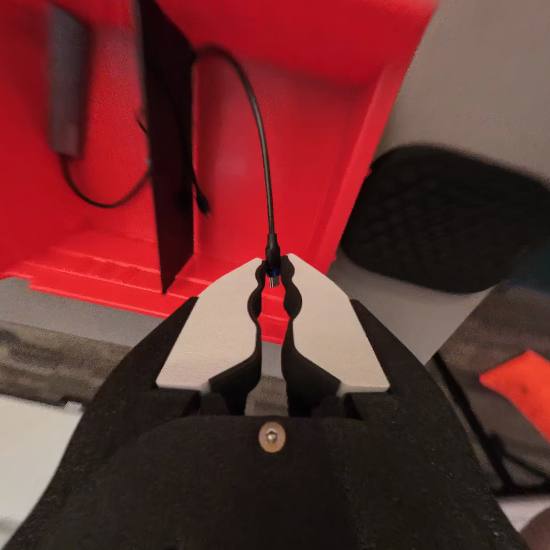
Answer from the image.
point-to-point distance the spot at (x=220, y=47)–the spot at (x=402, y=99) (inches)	5.8
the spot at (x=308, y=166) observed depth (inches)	8.6
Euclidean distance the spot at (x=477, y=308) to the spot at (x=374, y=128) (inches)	54.0
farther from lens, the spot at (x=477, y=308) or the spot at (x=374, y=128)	spot at (x=477, y=308)
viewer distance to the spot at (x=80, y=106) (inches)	8.0
